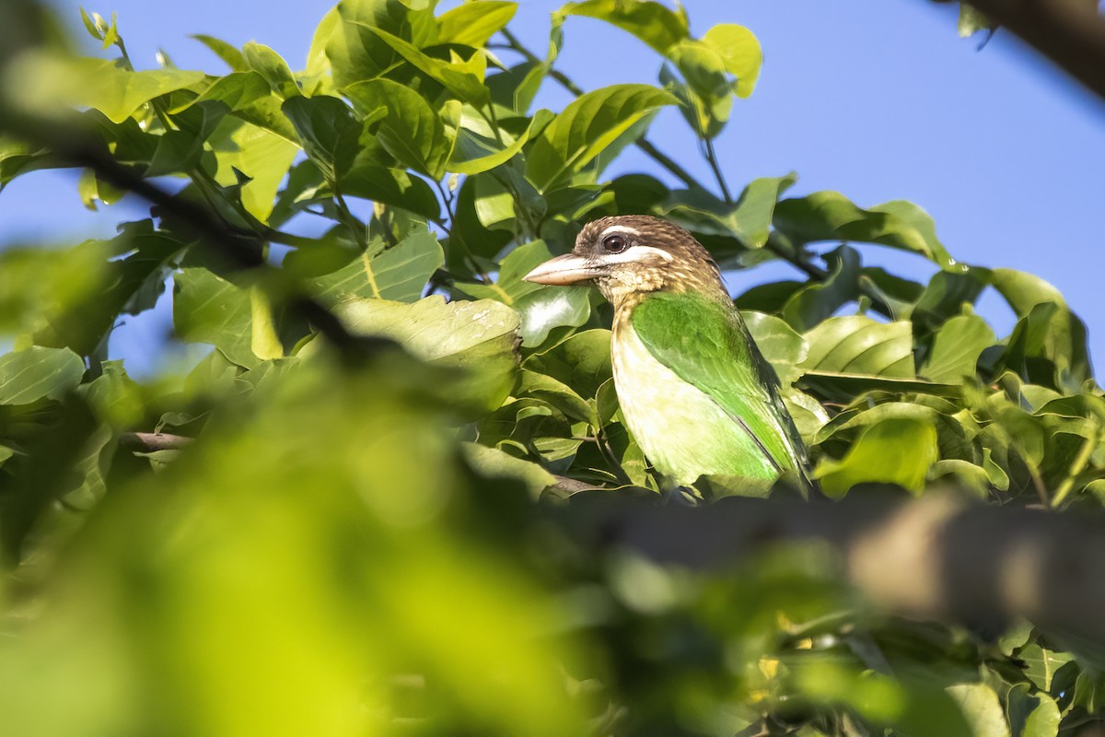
### How far does the camera sit from the green leaf @ (x=861, y=226)?
59.7 cm

